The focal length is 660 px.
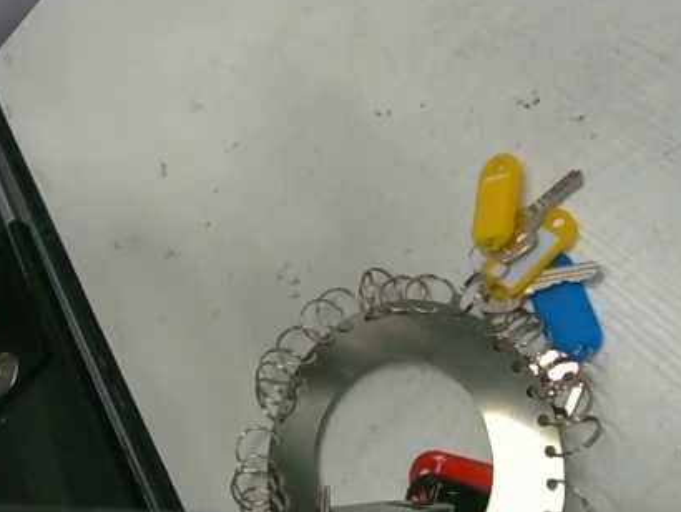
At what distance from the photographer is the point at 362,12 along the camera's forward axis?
364 millimetres

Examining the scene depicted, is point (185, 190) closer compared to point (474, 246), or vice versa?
point (474, 246)

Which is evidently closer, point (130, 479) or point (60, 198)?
point (130, 479)

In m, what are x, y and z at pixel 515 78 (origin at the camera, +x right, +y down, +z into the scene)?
(0.082, -0.083, 0.303)

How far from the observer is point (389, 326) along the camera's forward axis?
0.298m

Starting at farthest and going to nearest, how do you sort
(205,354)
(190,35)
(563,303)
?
(190,35)
(205,354)
(563,303)

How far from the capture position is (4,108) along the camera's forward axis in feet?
1.804

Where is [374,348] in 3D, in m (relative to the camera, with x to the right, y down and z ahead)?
(0.015, 0.041, 0.299)

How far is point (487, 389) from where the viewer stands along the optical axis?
10.49 inches

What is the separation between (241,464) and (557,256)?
0.584ft

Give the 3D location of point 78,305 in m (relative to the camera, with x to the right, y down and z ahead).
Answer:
(-0.171, 0.032, 0.426)

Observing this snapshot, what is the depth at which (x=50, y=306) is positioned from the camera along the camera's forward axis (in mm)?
421

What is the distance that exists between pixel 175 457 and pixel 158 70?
0.857 feet

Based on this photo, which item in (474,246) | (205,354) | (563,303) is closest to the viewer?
(563,303)

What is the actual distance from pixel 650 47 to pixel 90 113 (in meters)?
0.379

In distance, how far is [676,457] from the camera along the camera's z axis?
232 millimetres

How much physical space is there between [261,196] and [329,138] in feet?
0.166

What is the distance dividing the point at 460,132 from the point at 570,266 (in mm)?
86

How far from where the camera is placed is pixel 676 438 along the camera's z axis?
0.766 feet

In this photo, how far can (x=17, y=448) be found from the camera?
40.4 centimetres

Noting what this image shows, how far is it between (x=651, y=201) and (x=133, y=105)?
13.47 inches

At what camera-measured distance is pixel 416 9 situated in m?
0.345
